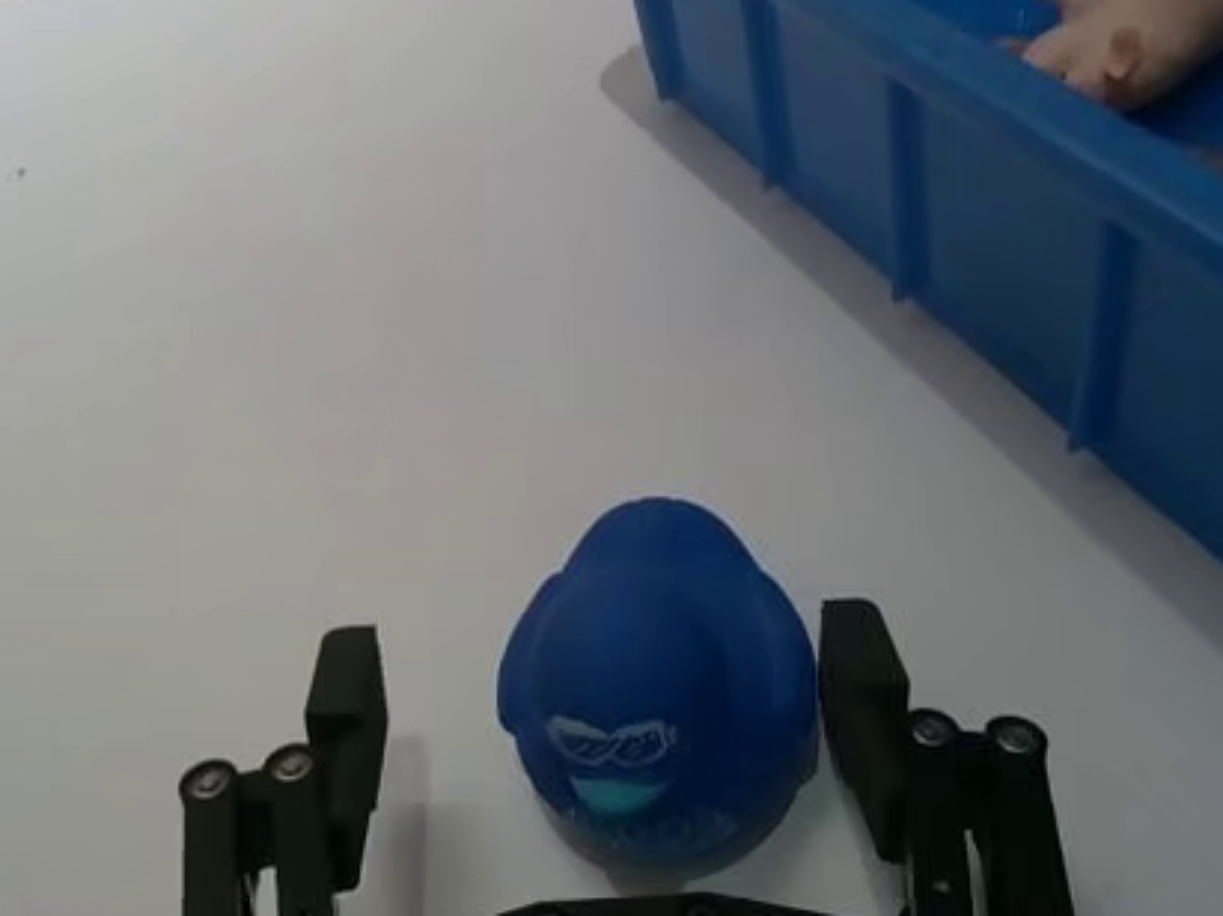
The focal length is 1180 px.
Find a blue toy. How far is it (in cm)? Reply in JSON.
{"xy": [653, 682], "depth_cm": 14.7}
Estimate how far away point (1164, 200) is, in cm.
14.7
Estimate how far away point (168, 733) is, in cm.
19.5
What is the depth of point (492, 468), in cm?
22.3
